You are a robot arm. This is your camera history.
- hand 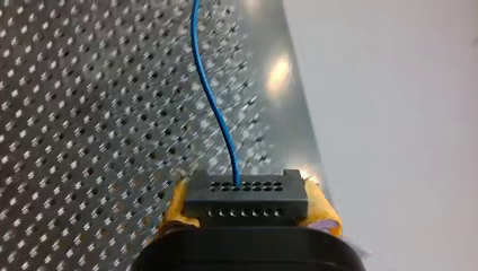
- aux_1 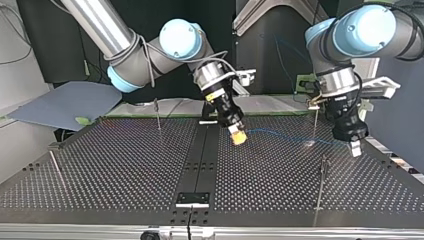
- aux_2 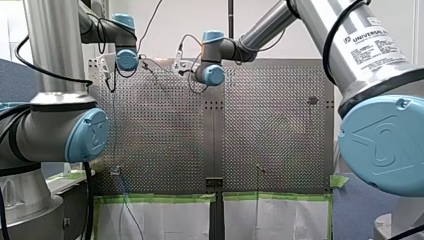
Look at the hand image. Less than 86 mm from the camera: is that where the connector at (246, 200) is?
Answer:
No.
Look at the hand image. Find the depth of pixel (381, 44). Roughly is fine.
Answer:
390 mm.
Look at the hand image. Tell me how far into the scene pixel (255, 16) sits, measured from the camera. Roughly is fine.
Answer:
367 mm.
